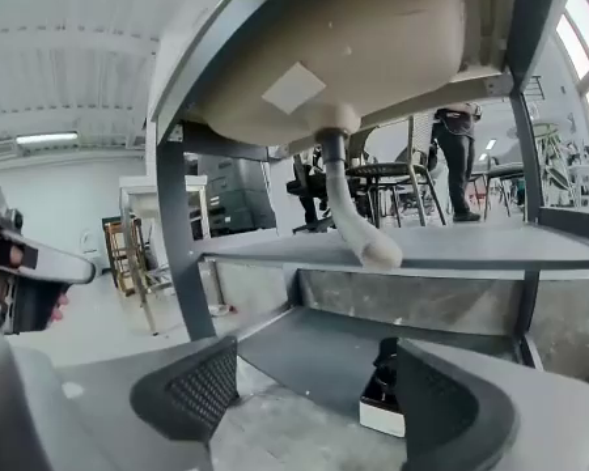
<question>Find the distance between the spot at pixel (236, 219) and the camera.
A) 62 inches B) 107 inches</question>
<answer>A)</answer>
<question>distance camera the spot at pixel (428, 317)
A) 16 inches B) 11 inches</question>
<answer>A)</answer>
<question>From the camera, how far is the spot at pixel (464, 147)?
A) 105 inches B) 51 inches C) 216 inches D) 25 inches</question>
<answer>B)</answer>
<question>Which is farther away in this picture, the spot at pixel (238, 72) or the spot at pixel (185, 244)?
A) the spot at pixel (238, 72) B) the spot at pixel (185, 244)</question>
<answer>B)</answer>
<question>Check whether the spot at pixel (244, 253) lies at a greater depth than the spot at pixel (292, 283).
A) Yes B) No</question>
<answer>B)</answer>
